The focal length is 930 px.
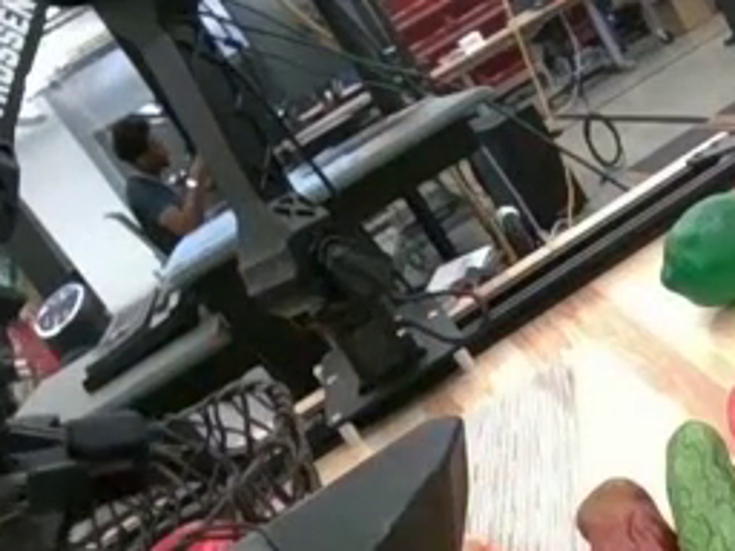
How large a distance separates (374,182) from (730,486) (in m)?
0.726

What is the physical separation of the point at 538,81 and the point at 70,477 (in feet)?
15.472

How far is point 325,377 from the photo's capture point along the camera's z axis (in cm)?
85.3

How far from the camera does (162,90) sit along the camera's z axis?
0.727m

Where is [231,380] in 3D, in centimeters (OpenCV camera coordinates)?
(-15.8, 12.9, 120.3)

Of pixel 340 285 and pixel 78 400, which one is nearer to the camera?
pixel 340 285

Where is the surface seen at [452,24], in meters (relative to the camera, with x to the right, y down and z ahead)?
(0.453, -1.295, 4.884)

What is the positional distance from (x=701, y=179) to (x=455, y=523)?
729 millimetres

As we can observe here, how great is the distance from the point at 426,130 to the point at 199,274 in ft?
1.124

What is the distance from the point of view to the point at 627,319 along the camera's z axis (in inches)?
24.73

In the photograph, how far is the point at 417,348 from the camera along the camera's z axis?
0.778m

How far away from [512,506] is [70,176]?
4.279 meters

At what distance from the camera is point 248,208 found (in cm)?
72.8

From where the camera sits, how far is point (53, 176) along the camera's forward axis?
4515mm

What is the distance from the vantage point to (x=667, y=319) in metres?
0.588

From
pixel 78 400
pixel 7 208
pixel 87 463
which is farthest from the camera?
pixel 78 400

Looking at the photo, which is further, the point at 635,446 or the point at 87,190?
the point at 87,190

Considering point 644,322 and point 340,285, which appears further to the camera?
point 340,285

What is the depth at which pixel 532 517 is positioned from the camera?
18.75 inches

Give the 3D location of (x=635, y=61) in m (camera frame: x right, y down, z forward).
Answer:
(1.512, -1.212, 5.130)

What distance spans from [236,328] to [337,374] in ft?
1.268

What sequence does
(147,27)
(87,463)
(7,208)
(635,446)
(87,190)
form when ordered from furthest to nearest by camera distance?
(87,190)
(147,27)
(7,208)
(87,463)
(635,446)

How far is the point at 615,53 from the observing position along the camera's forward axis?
4.963 m
